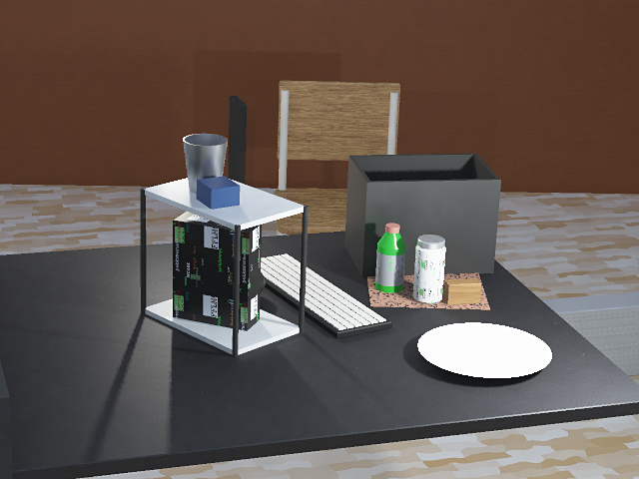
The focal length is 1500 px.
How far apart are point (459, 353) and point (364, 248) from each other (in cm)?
44.2

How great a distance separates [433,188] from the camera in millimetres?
3261

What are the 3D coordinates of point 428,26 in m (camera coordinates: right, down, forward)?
(0.479, -0.934, 6.578)

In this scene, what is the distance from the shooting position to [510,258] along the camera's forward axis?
604.8 cm

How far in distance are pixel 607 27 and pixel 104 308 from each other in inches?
160.82

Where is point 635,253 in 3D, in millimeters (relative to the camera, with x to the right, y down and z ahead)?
(1296, 59, 6157)

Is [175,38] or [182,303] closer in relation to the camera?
[182,303]

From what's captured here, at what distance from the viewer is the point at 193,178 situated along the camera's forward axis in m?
2.953

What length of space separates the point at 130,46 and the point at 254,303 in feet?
12.239

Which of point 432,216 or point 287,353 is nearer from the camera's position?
point 287,353

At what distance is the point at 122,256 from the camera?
3.368m

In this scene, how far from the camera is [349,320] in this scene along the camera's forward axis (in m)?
3.030

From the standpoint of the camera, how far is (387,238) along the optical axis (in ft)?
10.475

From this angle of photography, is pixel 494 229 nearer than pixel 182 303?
No

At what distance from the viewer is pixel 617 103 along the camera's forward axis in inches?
265.95

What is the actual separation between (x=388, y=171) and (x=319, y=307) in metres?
0.481

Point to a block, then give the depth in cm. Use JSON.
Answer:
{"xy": [462, 291], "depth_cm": 316.3}

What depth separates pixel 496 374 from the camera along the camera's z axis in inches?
111.74
